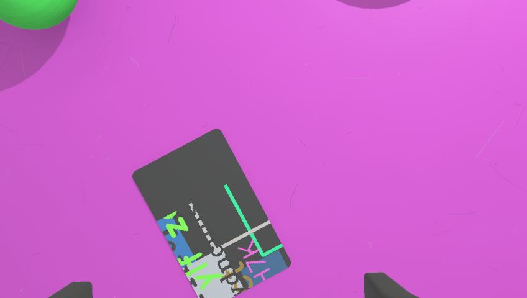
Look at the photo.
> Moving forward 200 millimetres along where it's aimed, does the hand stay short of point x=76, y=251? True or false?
False.
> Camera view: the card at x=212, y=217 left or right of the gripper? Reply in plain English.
To grasp the card at x=212, y=217, the jaws have to slide left.
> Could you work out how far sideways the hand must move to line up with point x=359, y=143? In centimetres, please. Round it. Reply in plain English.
Lining my fingers up with point x=359, y=143 takes a sideways move of 7 centimetres right.
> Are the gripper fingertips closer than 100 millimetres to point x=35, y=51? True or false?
False.
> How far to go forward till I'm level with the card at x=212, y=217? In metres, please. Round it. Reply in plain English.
Only counting the approach direction, the card at x=212, y=217 is forward of the fingertip plane by 0.10 metres.
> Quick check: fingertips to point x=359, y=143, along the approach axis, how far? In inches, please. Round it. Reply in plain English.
For the fingertips to be even with point x=359, y=143, the arm must advance 4 inches.
